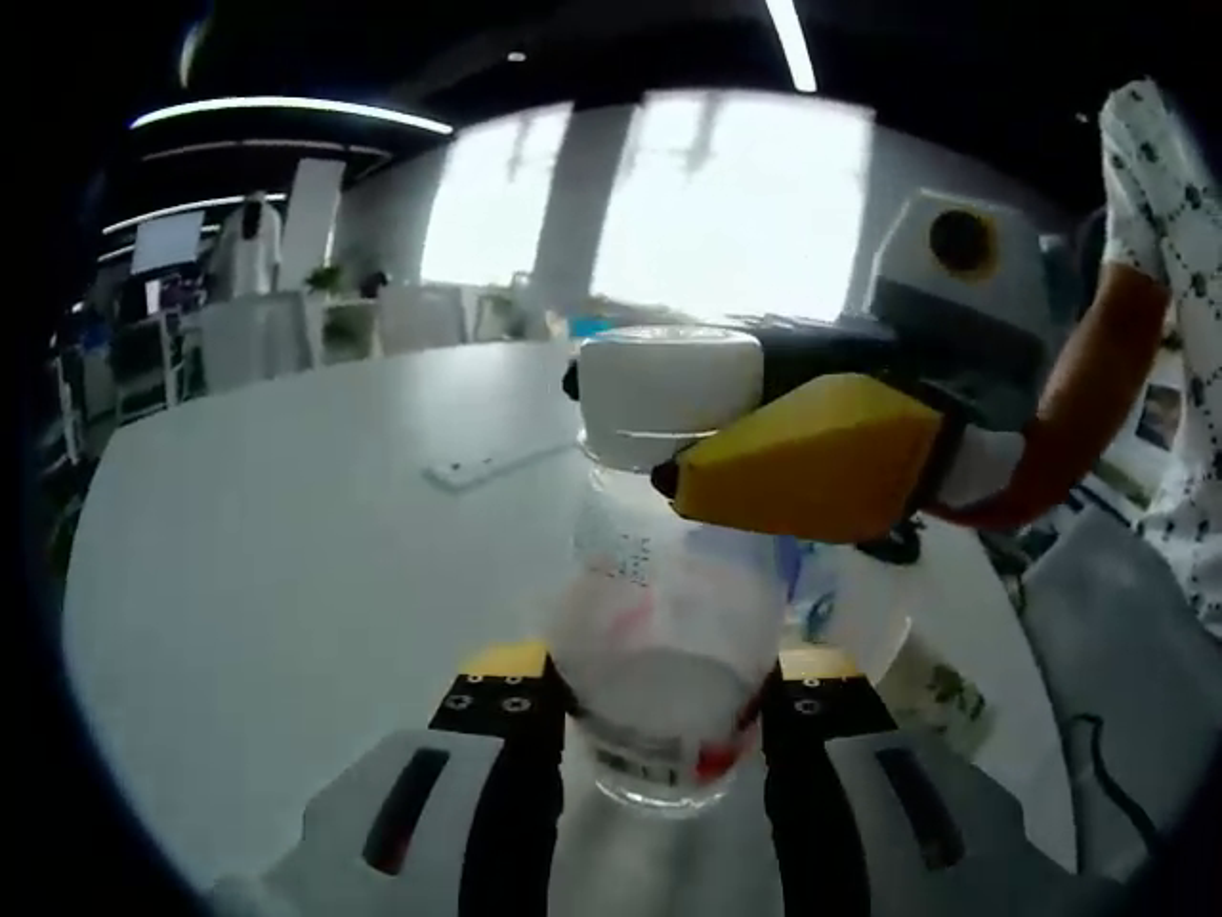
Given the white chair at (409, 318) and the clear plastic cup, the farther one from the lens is the white chair.
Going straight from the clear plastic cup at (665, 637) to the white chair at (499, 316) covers 311.3 cm.
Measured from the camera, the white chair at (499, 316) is 272.6 cm away.
